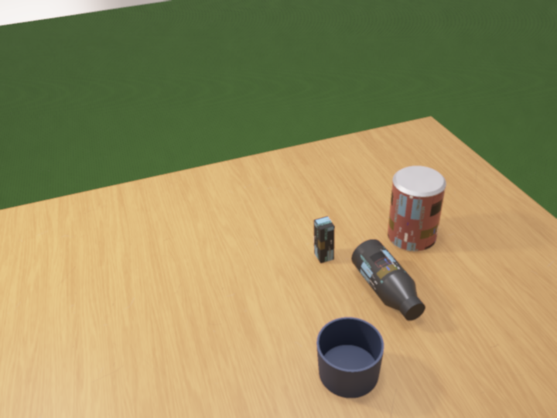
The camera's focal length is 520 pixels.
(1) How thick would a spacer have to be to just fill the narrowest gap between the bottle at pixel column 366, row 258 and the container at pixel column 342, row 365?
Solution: Roughly 6 cm.
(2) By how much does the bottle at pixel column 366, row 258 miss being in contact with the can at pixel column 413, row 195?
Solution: Roughly 4 cm.
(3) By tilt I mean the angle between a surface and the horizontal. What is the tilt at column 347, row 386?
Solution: Roughly 87 degrees.
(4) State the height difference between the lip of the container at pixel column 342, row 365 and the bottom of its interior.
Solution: Roughly 5 cm.
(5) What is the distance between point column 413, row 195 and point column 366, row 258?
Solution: Roughly 11 cm.
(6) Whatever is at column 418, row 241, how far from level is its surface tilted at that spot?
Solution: Roughly 90 degrees.
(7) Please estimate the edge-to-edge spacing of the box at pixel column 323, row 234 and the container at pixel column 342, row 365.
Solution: Roughly 15 cm.
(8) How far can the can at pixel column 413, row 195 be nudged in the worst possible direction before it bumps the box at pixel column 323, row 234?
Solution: Roughly 9 cm.
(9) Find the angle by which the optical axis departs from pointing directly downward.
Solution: Roughly 52 degrees.
